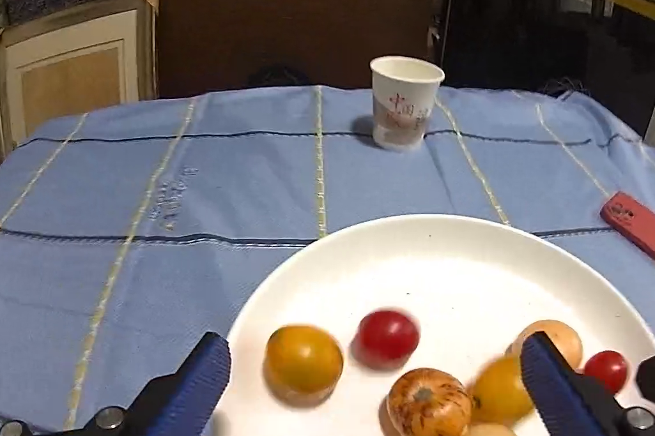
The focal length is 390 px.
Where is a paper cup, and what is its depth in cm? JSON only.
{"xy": [406, 83], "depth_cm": 34.0}
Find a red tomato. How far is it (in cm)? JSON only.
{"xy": [605, 366], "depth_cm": 18.4}
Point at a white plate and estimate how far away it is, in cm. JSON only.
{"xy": [442, 283], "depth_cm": 25.7}
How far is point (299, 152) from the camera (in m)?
0.379
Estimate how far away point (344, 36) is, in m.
1.059
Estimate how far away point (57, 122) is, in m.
0.380
